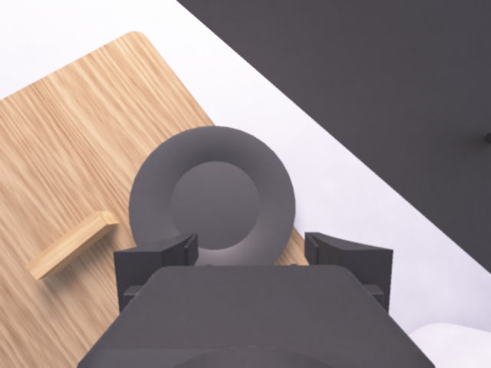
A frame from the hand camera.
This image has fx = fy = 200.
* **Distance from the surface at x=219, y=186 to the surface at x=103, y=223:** 11.0 centimeters
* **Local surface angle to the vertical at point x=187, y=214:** 90 degrees
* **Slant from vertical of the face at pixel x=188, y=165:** 65 degrees
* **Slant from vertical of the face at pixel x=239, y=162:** 65 degrees
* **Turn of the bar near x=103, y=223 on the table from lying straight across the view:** 42 degrees
